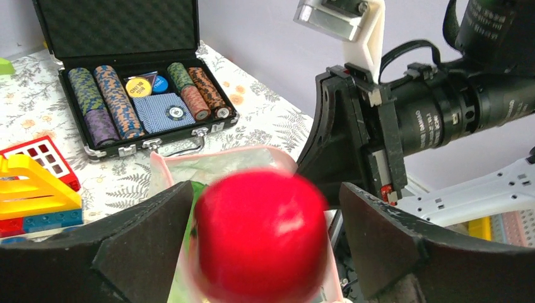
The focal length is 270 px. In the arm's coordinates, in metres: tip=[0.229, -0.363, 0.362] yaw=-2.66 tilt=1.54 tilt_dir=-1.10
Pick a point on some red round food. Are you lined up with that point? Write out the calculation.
Red round food: pixel (262, 233)
Where the gripper would land if lowered vertically: (185, 300)
Error right in the image ≈ -0.010 m (as if seen from straight overhead; perspective puts the point's pixel right of the landing spot)
Error up in the image ≈ -0.036 m (as if seen from straight overhead; perspective puts the point's pixel above the landing spot)
Image right, in the arm's axes = (cos(yaw), sin(yaw)) = (cos(-2.66), sin(-2.66)) = (-0.886, -0.463)
Image up, in the arm's axes = (-sin(yaw), cos(yaw)) = (0.463, -0.886)
Move = error right · image right + error up · image up = -0.010 · (-0.886, -0.463) + (-0.036) · (0.463, -0.886) = (-0.008, 0.037) m
New position = tip + move = (0.229, -0.363) + (-0.008, 0.037) = (0.221, -0.326) m
Distance to move = √((-0.008)² + 0.037²) = 0.038 m
Lined up (within 0.02 m)? 0.038 ≥ 0.02, so no
